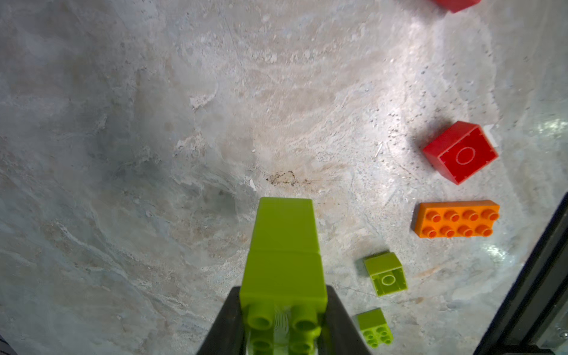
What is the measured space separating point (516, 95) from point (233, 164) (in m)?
0.232

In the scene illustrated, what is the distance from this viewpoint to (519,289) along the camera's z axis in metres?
0.235

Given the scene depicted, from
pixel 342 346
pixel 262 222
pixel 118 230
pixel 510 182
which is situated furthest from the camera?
pixel 118 230

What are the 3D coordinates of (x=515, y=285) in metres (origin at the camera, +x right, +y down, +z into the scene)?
(0.265, 0.116, 0.234)

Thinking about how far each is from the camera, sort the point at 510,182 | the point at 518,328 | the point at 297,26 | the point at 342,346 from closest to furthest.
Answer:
the point at 342,346 → the point at 297,26 → the point at 510,182 → the point at 518,328

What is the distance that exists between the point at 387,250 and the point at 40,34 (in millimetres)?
352

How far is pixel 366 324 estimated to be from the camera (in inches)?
9.77

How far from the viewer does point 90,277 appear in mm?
250

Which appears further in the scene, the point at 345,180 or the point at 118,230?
the point at 118,230

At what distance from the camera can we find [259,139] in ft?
0.580

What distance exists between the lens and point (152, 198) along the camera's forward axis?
7.98 inches

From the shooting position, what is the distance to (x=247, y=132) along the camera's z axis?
0.175m

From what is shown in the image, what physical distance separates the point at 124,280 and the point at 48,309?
0.150m

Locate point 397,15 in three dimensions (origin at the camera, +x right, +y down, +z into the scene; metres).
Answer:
(0.078, -0.104, 0.141)

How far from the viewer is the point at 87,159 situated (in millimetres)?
188

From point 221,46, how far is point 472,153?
203 mm

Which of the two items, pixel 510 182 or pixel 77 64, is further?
pixel 510 182

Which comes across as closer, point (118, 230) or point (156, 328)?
point (118, 230)

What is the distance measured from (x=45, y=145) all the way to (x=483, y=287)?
0.482m

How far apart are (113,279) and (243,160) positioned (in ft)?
0.774

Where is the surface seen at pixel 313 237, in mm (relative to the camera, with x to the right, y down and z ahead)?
(14, 26, 94)

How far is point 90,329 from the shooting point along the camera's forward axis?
0.295m

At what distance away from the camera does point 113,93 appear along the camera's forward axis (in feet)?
0.541
